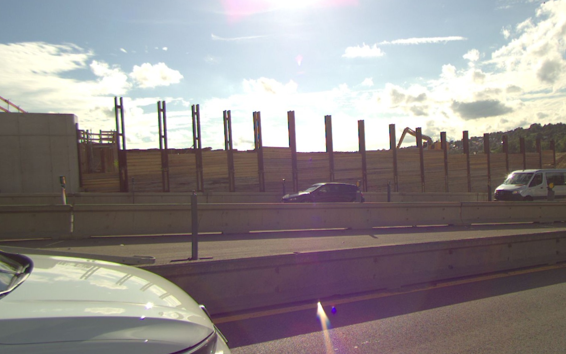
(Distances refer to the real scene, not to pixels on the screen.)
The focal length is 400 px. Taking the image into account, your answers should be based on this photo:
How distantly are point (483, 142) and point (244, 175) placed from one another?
25042 millimetres

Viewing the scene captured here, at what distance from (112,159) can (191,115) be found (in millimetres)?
7241

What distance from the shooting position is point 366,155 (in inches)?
1188

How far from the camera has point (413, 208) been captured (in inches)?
519

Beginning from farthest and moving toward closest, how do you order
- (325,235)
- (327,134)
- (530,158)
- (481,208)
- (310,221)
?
(530,158) > (327,134) > (481,208) > (310,221) > (325,235)

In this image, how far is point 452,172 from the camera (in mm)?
34842

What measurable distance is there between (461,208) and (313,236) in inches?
266

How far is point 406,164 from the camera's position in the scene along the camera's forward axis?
32.2 meters

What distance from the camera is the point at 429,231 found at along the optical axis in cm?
1117

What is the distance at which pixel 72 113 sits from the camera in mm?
22162

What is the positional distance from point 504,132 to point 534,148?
639 cm

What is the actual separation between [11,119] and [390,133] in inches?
962

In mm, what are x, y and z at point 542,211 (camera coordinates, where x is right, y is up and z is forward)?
(10196, -1296, 14884)

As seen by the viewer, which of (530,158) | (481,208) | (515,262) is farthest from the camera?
(530,158)

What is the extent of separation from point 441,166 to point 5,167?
3066cm

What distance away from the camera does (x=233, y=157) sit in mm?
25065

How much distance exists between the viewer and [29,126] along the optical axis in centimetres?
2091

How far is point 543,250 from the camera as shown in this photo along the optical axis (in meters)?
7.29

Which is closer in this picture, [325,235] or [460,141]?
[325,235]

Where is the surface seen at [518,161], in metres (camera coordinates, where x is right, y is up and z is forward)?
(24.70, 1.58, 39.99)

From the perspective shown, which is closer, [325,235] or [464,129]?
[325,235]

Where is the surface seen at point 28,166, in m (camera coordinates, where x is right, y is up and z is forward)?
(-12.64, 0.49, 20.85)

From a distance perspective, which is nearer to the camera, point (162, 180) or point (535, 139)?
point (162, 180)
